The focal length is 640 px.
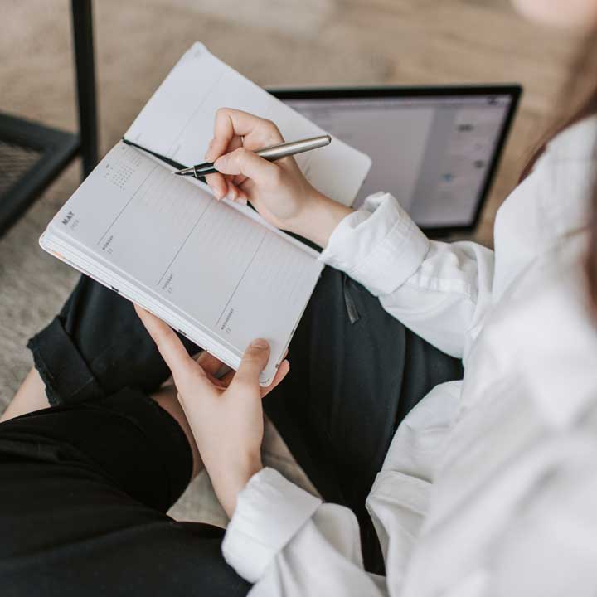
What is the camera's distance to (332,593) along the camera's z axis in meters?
0.45

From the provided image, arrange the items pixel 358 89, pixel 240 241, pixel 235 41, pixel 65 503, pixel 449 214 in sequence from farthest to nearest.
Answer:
1. pixel 235 41
2. pixel 449 214
3. pixel 358 89
4. pixel 240 241
5. pixel 65 503

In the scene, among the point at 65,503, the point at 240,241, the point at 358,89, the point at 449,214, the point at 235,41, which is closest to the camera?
the point at 65,503

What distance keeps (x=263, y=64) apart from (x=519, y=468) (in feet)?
4.21

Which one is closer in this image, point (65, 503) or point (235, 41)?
point (65, 503)

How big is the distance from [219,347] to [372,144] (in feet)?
1.93

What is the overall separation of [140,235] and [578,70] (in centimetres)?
39

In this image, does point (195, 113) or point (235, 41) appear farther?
point (235, 41)

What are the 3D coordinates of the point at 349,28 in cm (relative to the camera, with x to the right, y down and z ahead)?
(13, -67, 159)

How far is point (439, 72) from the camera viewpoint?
1561 millimetres

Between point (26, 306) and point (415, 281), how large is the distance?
0.68 meters

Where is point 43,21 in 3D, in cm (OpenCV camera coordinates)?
(-56, -61, 140)

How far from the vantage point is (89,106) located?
3.43 feet

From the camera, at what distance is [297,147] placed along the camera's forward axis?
614mm

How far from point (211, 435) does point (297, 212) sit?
244 mm

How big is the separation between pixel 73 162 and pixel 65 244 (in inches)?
26.6

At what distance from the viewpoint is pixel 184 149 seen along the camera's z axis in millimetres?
670

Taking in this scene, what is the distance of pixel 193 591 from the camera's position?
18.3 inches

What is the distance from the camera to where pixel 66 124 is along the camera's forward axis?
1255mm

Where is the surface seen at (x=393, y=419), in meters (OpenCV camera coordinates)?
(0.09, 0.12, 0.62)

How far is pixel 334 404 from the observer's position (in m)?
0.65

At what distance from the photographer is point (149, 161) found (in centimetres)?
64
